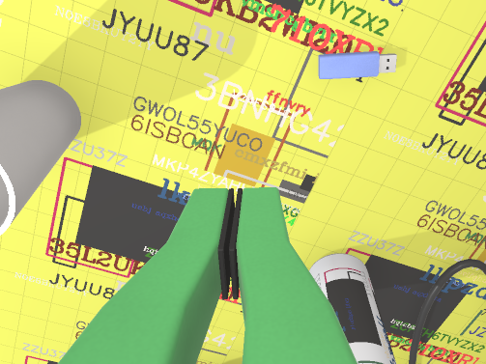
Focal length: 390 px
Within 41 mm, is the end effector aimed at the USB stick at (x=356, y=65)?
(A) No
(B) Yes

(A)

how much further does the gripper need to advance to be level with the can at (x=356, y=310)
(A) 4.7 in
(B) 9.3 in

(A)

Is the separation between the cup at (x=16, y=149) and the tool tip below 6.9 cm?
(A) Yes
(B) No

(B)

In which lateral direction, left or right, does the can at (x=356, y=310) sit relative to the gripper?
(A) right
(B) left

(A)

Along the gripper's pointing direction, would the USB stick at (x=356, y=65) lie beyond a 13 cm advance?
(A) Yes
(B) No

(A)

